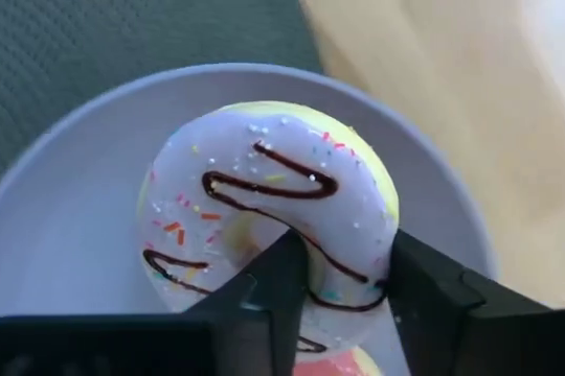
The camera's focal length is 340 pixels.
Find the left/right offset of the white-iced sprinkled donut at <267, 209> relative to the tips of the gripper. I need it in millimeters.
23 millimeters left
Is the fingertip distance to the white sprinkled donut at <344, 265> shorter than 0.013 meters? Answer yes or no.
no
